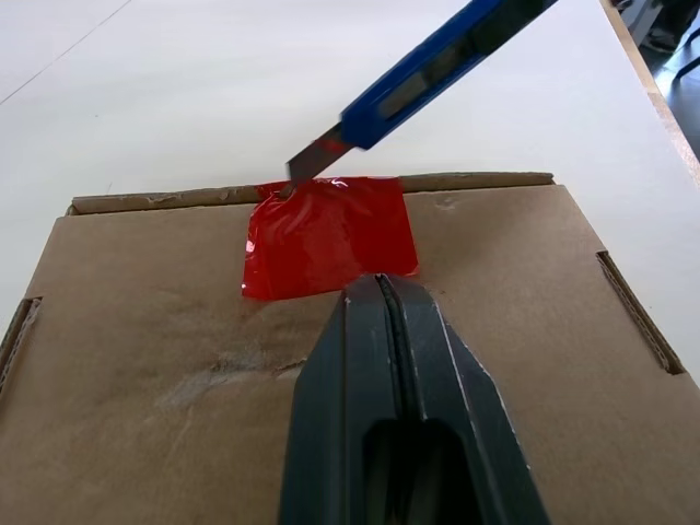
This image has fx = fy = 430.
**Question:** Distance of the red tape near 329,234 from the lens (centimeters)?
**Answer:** That's 11.5 cm.

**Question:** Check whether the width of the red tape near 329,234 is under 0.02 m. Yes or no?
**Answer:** No.

